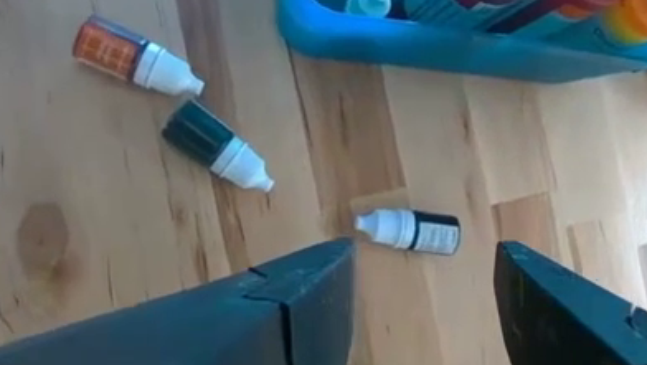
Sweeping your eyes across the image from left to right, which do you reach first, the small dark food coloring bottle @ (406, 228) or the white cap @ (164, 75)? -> The white cap
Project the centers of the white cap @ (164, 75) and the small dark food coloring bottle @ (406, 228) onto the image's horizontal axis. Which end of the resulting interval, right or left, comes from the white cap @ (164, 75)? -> Left
